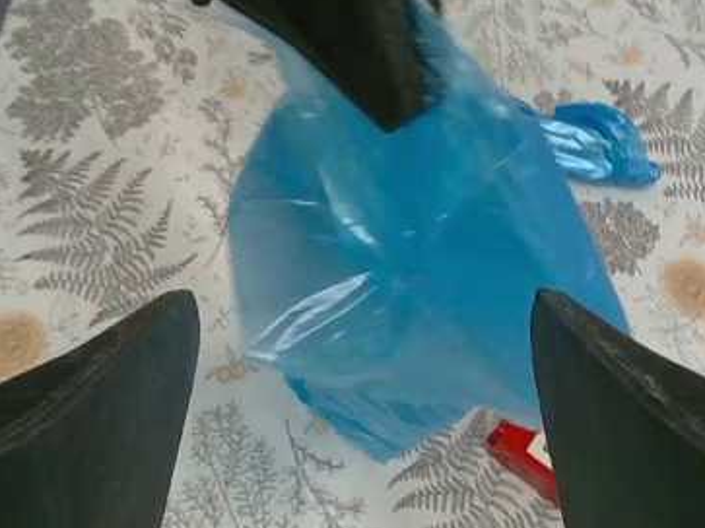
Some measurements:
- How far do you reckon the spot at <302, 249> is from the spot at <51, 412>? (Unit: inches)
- Roughly 4in.
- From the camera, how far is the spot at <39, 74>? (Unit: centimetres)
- The spot at <39, 74> sits about 54cm away.
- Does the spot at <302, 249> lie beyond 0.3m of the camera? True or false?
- false
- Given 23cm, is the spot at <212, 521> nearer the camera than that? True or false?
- false
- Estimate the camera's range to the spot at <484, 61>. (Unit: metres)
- 0.57m, roughly.
